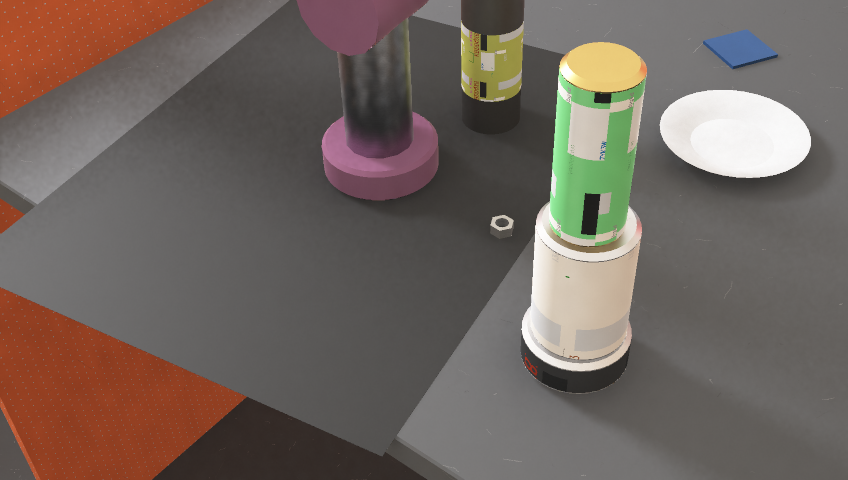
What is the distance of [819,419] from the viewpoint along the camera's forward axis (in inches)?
30.21

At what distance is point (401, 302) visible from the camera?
870 mm

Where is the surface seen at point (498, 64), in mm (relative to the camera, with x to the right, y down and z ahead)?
(71, -168, 984)

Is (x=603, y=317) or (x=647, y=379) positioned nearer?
(x=603, y=317)

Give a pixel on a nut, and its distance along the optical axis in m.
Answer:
[501, 226], 0.937 m

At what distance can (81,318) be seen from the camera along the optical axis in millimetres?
867

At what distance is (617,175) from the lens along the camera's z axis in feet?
2.156

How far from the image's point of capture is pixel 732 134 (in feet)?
3.351

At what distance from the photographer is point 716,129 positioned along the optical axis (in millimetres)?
1028

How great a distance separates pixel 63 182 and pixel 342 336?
35.4 cm

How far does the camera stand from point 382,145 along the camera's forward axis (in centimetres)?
94.9

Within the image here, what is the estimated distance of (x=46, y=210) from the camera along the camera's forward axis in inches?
38.30

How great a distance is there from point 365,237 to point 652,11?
0.500 m

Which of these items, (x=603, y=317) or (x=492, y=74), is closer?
(x=603, y=317)

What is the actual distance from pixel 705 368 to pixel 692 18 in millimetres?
534

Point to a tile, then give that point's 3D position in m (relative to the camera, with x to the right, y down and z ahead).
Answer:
(740, 49), at (0.349, -0.210, 1.134)

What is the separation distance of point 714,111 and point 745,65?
0.357 feet

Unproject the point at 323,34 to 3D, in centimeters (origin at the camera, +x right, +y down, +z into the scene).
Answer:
(-8.5, -17.5, 87.3)

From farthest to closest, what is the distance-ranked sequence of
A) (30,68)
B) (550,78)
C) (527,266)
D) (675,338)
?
(30,68) → (550,78) → (527,266) → (675,338)
